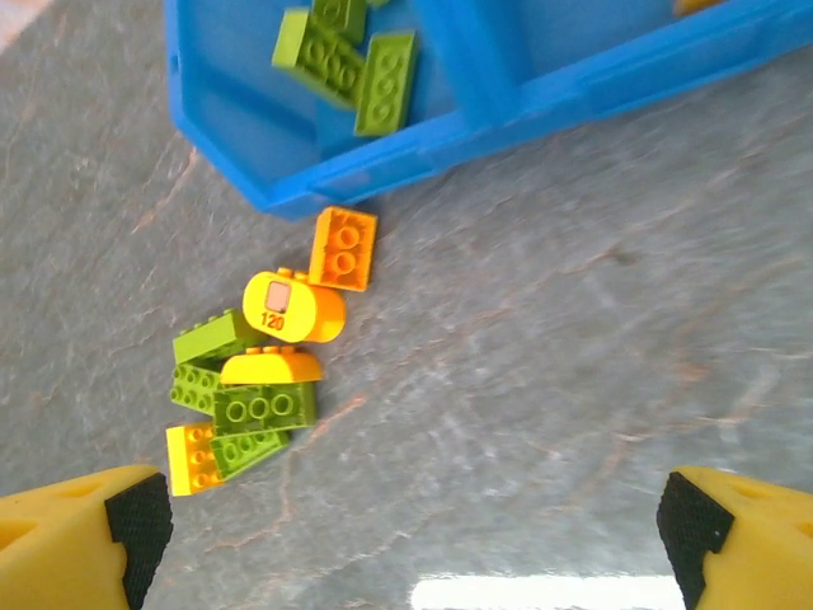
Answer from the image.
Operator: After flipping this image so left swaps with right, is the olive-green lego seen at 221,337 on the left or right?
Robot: Right
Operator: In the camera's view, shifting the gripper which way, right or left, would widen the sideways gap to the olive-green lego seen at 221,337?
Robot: Right
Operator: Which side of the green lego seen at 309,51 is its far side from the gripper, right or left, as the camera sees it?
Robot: Left
